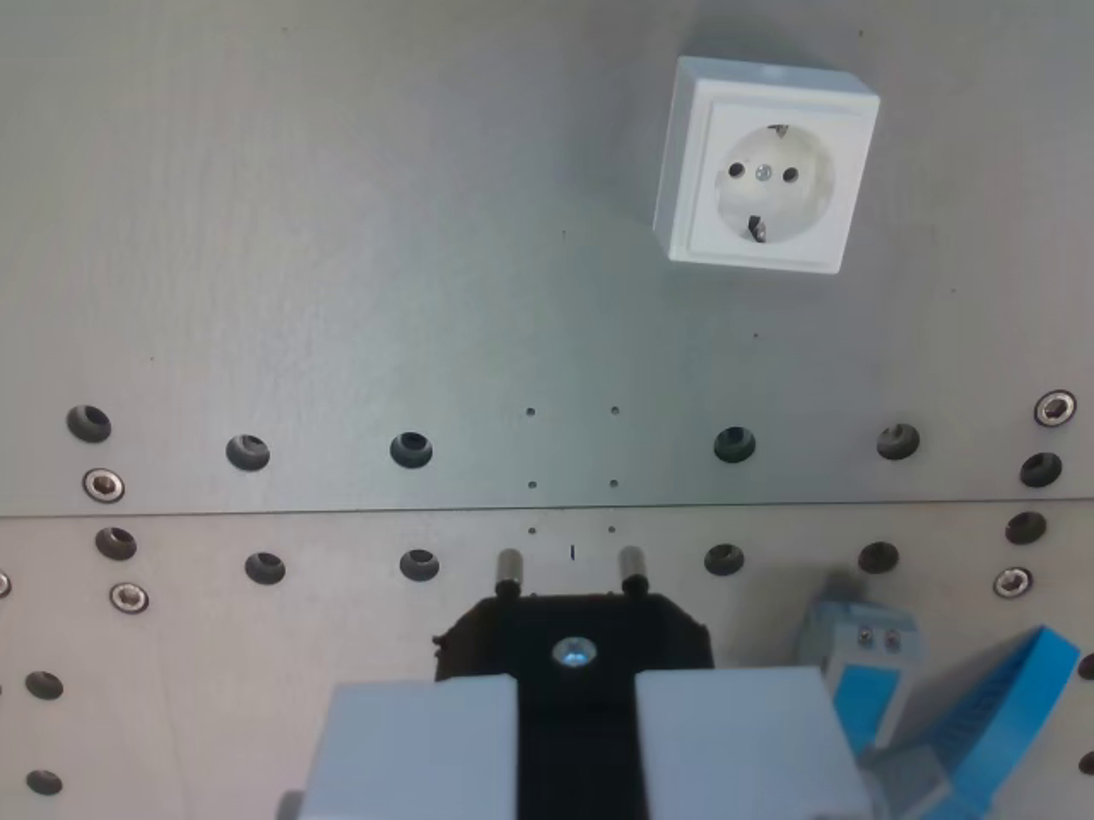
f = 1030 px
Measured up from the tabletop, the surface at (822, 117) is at 5.3 centimetres.
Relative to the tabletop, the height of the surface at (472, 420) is 0.0 centimetres.
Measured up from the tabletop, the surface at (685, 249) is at 4.8 centimetres.
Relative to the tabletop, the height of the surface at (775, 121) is 5.3 centimetres.
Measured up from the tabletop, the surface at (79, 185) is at 0.0 centimetres.
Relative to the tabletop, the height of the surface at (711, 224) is 5.1 centimetres.
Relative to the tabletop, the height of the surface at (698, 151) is 4.8 centimetres.
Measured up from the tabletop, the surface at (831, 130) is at 5.3 centimetres.
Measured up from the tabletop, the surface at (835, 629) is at 3.3 centimetres.
